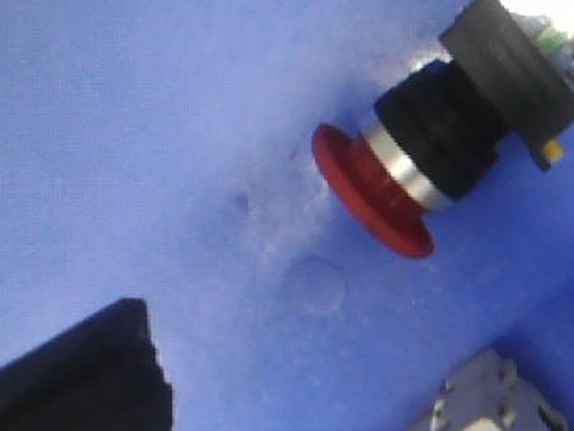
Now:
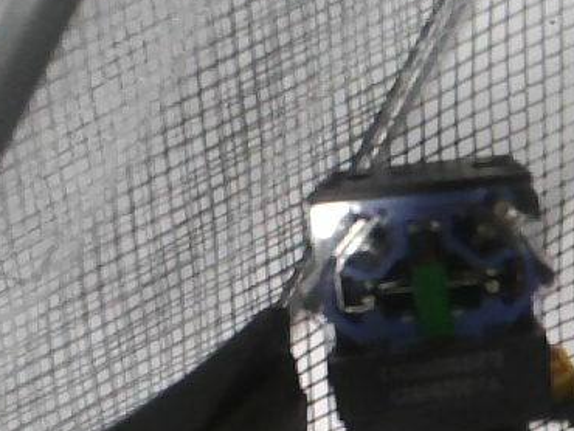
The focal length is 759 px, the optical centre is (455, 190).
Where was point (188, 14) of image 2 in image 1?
out of view
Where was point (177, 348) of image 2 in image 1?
out of view
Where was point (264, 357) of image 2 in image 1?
on the gripper
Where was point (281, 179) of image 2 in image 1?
out of view
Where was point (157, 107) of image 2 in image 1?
out of view
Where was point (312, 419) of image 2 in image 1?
out of view
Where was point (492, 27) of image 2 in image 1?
out of view
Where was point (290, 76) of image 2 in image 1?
out of view
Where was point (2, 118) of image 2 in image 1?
out of view
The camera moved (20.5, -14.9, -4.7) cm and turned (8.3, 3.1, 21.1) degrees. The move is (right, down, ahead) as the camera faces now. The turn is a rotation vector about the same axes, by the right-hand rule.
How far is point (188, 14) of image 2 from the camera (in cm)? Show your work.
In image 1: out of view, so can't triangulate
Estimated depth: about 21.9 cm
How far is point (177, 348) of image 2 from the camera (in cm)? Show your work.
In image 1: out of view, so can't triangulate
Estimated depth: about 23.4 cm
